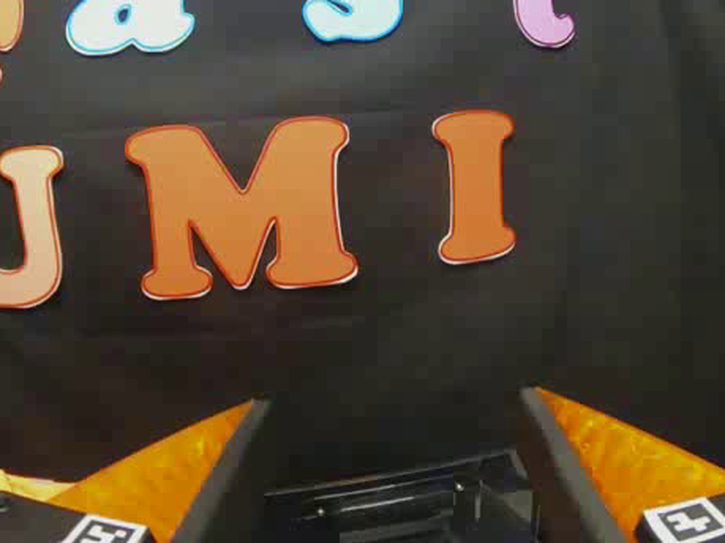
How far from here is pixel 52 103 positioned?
2.274 feet

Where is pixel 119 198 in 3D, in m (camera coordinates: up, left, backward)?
(0.121, 0.397, -0.753)

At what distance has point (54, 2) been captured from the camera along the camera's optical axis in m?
0.651

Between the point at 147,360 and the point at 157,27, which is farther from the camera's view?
the point at 147,360

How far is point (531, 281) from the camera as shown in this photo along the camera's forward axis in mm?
962

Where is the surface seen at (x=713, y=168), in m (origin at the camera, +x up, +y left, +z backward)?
(0.235, -0.802, -0.941)

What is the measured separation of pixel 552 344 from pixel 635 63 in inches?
29.33

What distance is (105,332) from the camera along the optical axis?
31.25 inches

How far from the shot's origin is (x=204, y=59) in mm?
741

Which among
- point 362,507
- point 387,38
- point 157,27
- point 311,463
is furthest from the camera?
point 311,463

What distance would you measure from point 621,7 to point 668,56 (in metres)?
0.188

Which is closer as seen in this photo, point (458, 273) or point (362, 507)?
point (362, 507)

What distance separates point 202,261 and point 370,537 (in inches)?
21.57

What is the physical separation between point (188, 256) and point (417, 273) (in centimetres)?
39.5

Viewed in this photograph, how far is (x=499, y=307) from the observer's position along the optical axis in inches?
37.60

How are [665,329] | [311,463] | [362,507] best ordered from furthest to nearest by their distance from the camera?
1. [665,329]
2. [311,463]
3. [362,507]

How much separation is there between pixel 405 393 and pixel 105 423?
568mm

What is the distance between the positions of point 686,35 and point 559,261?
28.21 inches

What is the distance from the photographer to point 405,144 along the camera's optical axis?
850mm

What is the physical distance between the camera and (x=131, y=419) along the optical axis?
832 mm

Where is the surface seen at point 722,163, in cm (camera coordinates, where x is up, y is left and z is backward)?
(24.3, -81.6, -91.8)

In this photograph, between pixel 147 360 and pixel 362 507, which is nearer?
pixel 362 507

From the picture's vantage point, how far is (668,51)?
963 mm
